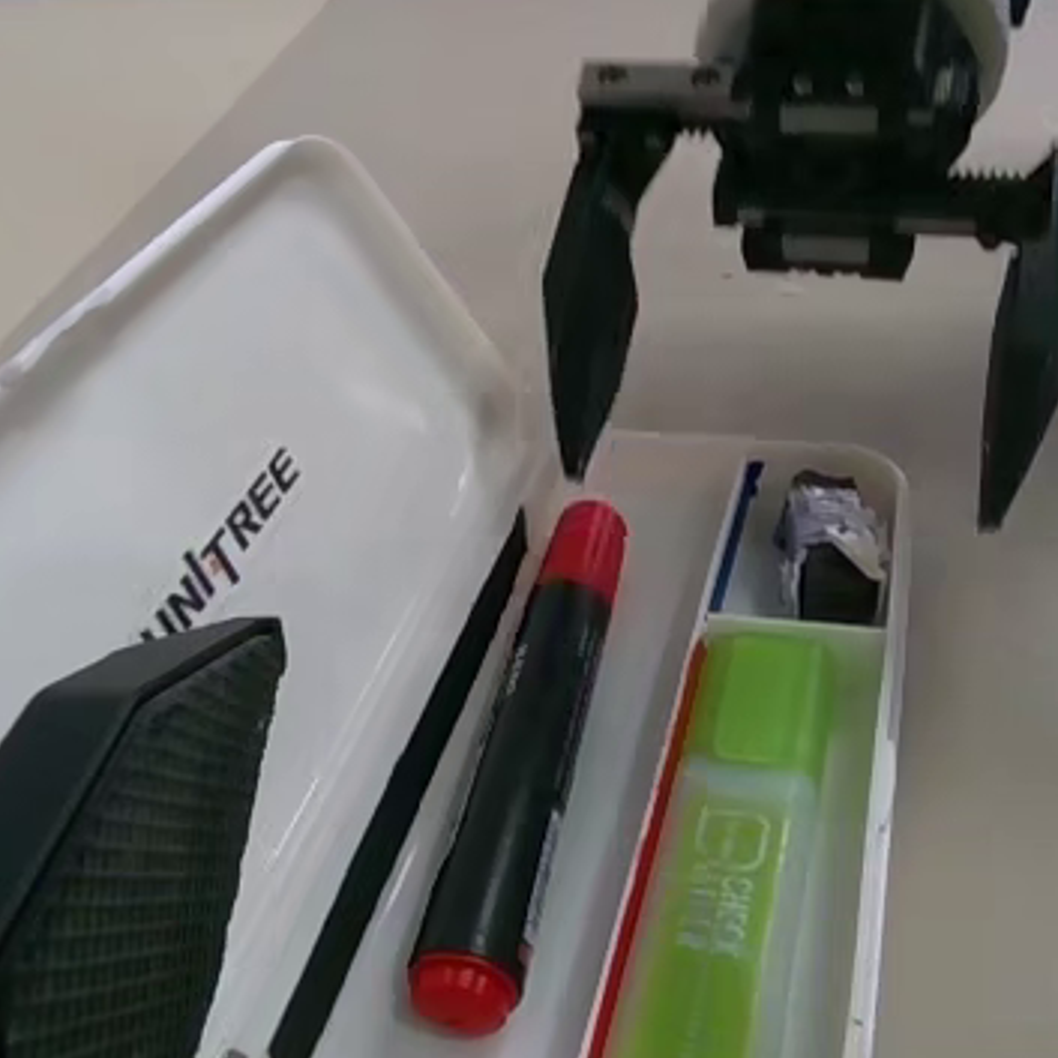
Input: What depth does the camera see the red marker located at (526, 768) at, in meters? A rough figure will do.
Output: about 0.21 meters
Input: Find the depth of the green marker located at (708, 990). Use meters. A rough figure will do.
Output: about 0.18 meters
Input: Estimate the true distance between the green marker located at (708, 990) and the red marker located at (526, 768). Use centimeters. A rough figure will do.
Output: about 5 centimeters
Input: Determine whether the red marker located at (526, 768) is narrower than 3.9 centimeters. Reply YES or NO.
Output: YES
